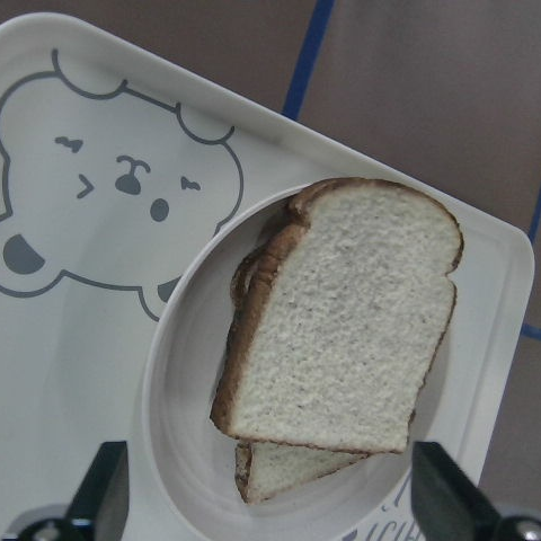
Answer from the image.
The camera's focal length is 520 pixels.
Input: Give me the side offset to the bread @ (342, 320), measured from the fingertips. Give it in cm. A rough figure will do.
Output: right by 4 centimetres
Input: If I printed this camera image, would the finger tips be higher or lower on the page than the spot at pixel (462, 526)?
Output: higher
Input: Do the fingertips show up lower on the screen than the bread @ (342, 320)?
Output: yes
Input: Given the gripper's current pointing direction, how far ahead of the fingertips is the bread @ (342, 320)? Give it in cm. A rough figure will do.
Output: 9 centimetres
